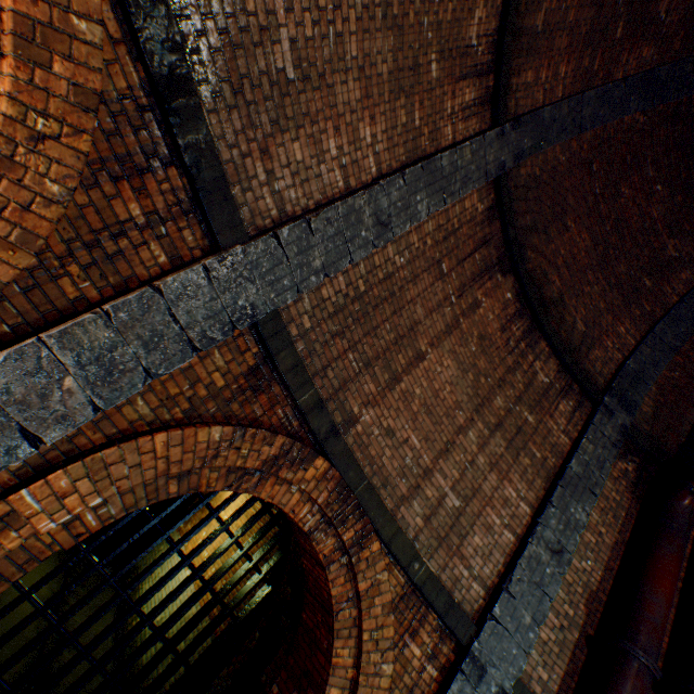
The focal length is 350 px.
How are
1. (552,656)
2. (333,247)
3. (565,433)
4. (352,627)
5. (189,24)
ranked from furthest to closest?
(565,433)
(552,656)
(352,627)
(333,247)
(189,24)

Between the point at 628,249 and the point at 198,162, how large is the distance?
9240 millimetres

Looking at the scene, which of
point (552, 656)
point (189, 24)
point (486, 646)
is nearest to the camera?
point (189, 24)

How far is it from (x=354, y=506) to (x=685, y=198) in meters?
10.0

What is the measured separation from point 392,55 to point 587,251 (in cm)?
630

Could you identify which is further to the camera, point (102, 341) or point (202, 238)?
point (202, 238)

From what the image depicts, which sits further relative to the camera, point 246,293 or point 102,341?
point 246,293

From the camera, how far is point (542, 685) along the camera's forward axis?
4453mm

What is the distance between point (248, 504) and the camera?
627 cm

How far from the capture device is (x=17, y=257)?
2.08 meters

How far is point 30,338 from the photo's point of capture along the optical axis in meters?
2.25

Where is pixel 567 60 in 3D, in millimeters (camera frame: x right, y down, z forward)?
(3855, -5011, 6062)

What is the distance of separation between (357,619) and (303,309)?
11.9 ft

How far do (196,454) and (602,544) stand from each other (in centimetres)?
636

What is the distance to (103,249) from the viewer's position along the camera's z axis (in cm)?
249

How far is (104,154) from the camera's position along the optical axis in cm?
231

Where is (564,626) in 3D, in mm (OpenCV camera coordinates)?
(3042, 3907, 4855)

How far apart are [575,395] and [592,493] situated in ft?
6.07

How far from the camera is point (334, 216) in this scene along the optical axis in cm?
359

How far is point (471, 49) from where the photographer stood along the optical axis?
4.57 meters

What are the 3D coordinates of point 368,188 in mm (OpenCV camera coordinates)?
(235, -1769, 3863)

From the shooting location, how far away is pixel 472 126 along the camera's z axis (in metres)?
5.15

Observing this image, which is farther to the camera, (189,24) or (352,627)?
(352,627)
